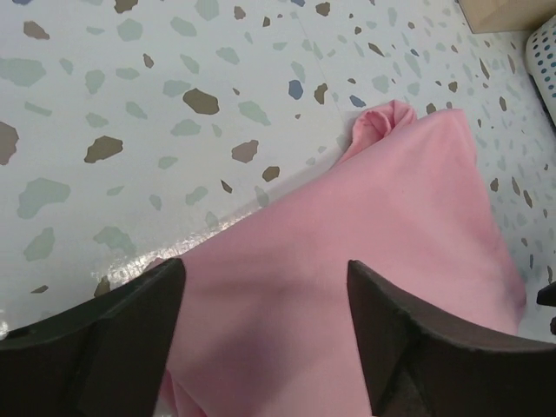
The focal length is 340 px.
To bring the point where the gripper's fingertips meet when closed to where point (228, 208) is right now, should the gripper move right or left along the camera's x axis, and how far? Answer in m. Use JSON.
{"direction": "left", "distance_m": 0.023}

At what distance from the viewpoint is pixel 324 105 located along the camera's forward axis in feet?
0.805

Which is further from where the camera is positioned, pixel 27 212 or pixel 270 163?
pixel 270 163

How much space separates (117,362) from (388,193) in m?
0.180

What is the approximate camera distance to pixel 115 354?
8.6 cm

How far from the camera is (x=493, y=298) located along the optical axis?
0.835ft

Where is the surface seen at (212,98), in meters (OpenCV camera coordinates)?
(-0.043, -0.067, 0.202)

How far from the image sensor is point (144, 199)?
170 mm

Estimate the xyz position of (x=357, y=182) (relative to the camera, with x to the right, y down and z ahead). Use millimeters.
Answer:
(45, -18, 209)

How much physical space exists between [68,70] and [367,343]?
0.185m

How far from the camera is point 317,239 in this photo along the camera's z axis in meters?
0.188

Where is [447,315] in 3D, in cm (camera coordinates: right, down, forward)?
(4.3, 2.7, 8.7)

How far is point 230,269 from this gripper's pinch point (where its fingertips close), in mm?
25

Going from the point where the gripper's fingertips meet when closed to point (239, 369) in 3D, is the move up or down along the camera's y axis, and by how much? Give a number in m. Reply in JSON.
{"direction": "down", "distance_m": 0.049}

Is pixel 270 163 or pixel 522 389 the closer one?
pixel 522 389

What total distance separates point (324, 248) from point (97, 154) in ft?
0.412

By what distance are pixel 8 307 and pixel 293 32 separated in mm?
236

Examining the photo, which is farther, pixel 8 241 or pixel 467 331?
pixel 8 241

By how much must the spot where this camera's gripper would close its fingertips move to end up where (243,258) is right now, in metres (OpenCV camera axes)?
(-0.012, -0.001, 0.021)

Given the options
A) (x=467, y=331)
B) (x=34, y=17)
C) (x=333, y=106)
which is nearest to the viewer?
(x=467, y=331)

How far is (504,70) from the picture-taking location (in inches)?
16.01

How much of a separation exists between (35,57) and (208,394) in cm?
17.7

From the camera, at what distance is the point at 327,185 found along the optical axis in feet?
0.658

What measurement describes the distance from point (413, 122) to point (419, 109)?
0.063 meters

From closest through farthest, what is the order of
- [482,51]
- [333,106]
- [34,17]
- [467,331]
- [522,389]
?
[522,389], [467,331], [34,17], [333,106], [482,51]

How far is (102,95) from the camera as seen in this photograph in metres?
0.171

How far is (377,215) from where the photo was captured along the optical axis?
212 mm
